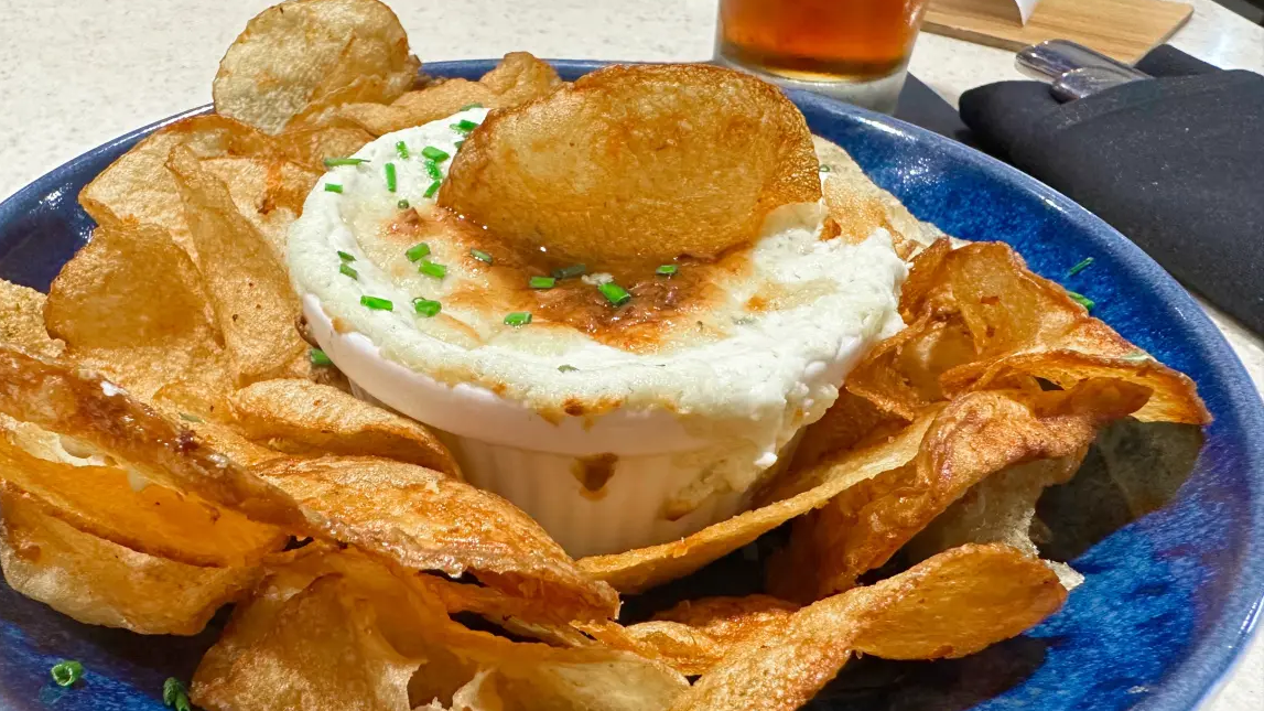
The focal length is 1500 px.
true distance the potato chip at (89, 419) to the white ceramic ramekin at (553, 460):
8 cm
the wooden serving board at (1052, 15) ↔ the kettle-cooked potato chip at (635, 167) distance:
29 cm
farther one between the wooden serving board at (1052, 15) and the kettle-cooked potato chip at (635, 167):
the wooden serving board
the white ceramic ramekin at (553, 460) distance from lens:
24 cm
camera range to the silverware at (1073, 68):
40 cm
the potato chip at (89, 419)-pixel (764, 379) closer to camera:
the potato chip at (89, 419)
distance camera to pixel (695, 368):
23 cm
